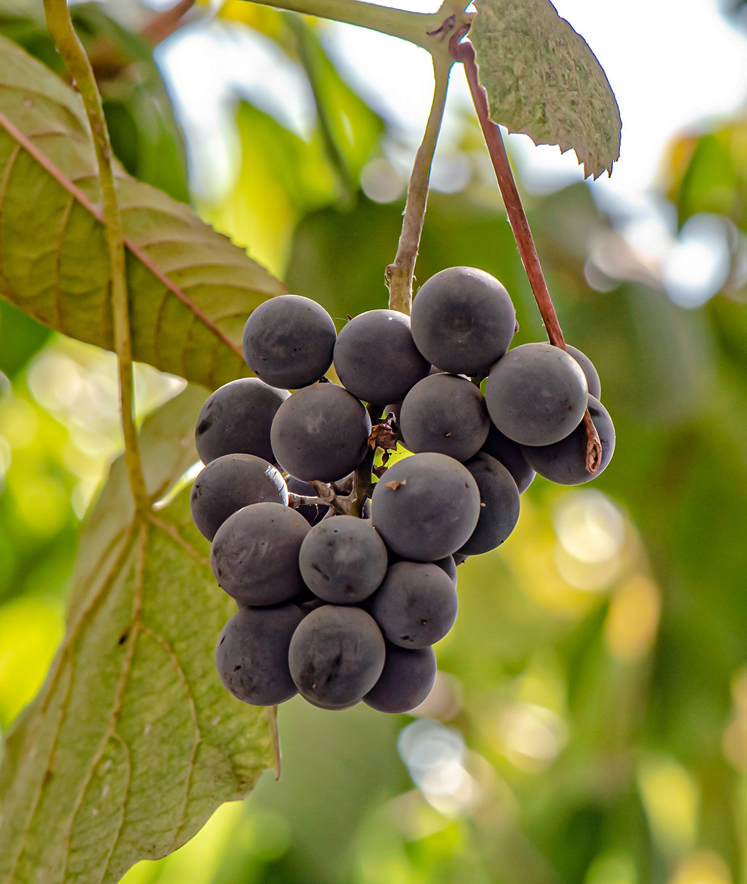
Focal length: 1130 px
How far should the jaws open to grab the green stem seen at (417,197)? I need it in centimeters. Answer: 0.3 cm
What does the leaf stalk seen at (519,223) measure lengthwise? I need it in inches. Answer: 2.9 in
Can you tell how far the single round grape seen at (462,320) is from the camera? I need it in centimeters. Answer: 17.4 cm
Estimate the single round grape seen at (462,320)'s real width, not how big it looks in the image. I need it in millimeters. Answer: 17 mm
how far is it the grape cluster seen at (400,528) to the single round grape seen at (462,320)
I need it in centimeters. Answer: 3.3 cm
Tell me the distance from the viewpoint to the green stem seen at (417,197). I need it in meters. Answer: 0.192 m
